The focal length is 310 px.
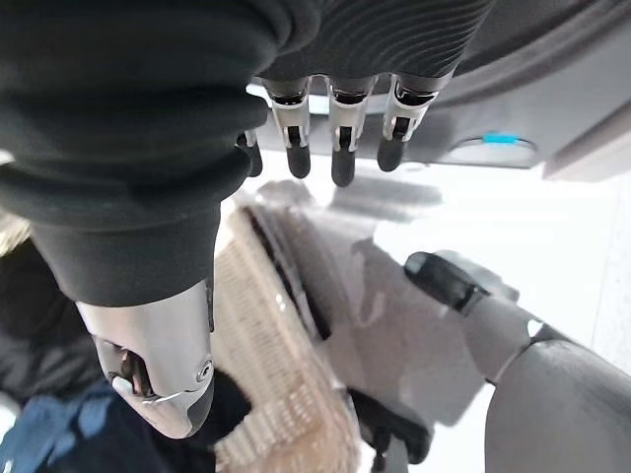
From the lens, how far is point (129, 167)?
0.048 meters

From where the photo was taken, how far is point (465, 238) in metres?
0.522

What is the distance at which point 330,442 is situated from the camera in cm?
30.4

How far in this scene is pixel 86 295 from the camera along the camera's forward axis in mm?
61

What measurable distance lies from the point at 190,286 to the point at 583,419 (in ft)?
0.798

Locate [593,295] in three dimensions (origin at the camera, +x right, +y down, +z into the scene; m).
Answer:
(0.461, 0.069, 0.489)

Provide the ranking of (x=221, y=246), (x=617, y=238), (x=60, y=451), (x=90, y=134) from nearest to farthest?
(x=90, y=134) < (x=60, y=451) < (x=221, y=246) < (x=617, y=238)

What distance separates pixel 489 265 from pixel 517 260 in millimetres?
41

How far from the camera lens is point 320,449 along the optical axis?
31.7cm

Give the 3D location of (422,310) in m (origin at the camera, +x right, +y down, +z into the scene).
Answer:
(0.212, 0.104, 0.543)

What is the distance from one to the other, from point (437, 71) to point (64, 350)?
15.81 inches

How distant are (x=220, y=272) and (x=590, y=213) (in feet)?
1.847

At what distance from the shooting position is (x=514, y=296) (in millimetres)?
513

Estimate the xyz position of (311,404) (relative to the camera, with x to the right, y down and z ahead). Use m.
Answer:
(0.012, 0.171, 0.348)

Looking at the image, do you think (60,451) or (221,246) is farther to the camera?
(221,246)

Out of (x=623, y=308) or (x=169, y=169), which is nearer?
(x=169, y=169)

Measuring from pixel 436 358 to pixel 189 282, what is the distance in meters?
0.571

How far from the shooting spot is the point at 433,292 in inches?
20.62

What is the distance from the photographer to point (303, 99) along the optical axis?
13.1cm

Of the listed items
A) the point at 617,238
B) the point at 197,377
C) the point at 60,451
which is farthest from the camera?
the point at 617,238

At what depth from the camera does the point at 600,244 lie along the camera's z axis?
482 mm

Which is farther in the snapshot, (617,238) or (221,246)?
(617,238)

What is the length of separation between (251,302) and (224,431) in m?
0.143
